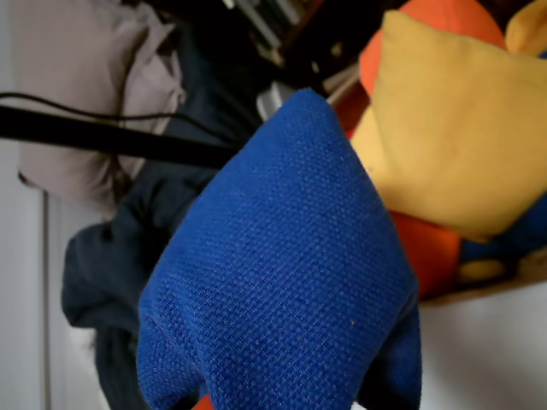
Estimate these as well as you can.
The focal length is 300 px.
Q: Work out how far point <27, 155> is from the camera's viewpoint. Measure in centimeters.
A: 95.3 cm
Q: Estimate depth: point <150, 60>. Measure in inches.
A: 30.6 in
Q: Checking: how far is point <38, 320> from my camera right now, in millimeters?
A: 1008 mm
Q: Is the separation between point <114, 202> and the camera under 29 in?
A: Nope
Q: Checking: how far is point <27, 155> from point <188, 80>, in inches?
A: 24.9 in
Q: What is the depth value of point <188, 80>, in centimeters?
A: 74.6 cm
